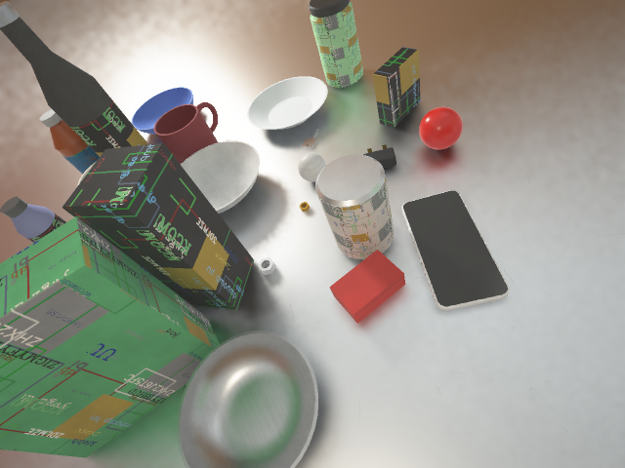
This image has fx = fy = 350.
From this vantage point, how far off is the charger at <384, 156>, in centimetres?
49.7 centimetres
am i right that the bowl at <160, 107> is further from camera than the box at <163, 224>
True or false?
true
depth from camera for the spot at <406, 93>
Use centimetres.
53.4 centimetres
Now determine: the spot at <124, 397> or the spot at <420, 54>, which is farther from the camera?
the spot at <420, 54>
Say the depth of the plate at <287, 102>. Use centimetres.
67.4 centimetres
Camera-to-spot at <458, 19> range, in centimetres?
68.7 centimetres
